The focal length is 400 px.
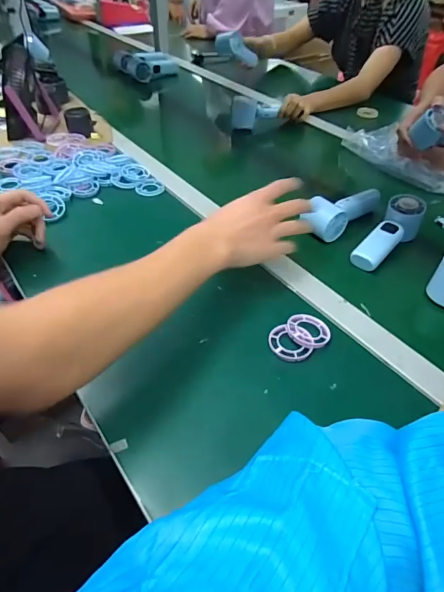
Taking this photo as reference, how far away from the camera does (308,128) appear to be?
103.2cm

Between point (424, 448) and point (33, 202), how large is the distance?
54.8cm

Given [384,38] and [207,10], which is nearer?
[384,38]

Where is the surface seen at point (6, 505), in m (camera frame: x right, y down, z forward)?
(-0.234, 0.227, 0.439)

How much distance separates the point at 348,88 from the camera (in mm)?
1065

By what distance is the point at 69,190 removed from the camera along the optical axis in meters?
0.713

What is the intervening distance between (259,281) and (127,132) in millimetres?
1520

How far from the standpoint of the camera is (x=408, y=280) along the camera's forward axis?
1.879 feet

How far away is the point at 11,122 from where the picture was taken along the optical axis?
0.840 metres

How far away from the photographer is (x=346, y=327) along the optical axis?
500 mm

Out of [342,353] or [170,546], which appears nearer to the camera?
[170,546]

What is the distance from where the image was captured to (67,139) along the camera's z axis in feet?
2.891

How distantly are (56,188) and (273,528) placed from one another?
26.47 inches

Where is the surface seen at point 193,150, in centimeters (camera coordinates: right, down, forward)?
(-11.2, -57.4, 159.7)

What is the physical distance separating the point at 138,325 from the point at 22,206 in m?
0.311

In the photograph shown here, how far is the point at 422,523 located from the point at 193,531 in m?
0.120

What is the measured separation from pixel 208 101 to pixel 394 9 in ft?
3.134

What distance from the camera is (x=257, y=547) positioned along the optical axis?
0.622ft

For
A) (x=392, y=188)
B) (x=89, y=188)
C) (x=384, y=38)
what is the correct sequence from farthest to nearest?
(x=384, y=38), (x=392, y=188), (x=89, y=188)

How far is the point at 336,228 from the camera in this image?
0.622m

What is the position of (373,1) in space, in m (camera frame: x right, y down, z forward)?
(0.428, -0.833, 1.143)

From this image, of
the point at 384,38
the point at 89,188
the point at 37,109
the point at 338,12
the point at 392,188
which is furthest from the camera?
the point at 338,12

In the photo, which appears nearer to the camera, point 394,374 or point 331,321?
point 394,374
